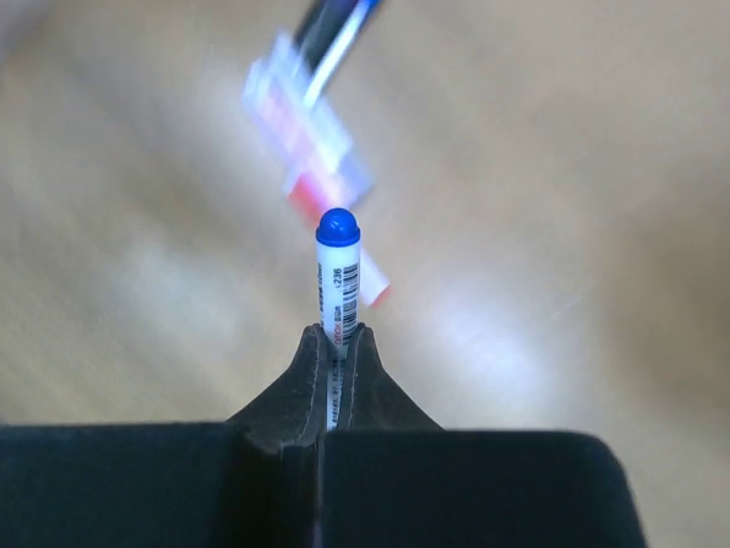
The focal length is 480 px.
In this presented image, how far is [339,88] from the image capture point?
1.233 feet

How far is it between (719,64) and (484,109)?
195 millimetres

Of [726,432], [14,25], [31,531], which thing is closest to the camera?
[31,531]

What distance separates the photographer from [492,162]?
378 millimetres

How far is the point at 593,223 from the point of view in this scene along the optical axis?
1.244ft

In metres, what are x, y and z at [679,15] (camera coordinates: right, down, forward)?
(0.253, -0.208, 0.384)

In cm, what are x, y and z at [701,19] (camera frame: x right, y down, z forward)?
(27.1, -20.5, 38.5)

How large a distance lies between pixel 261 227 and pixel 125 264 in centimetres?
10.9

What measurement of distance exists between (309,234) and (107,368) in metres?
0.187

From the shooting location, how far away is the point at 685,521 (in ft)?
1.235

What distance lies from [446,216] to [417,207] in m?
0.024

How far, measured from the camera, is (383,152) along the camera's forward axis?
37.6 cm

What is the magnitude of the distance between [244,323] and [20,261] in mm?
181

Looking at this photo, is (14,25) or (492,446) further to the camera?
(14,25)

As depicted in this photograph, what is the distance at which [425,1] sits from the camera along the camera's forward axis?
1.245 ft

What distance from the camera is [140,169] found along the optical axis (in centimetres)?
37.1

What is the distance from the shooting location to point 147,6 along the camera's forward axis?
1.228 feet

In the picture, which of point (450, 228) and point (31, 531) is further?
point (450, 228)

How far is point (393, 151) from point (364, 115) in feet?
0.119

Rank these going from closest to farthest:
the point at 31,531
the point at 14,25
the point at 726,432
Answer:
1. the point at 31,531
2. the point at 14,25
3. the point at 726,432

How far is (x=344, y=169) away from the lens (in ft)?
1.230

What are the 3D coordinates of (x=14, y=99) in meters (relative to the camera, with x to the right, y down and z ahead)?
(-0.275, -0.136, 0.370)
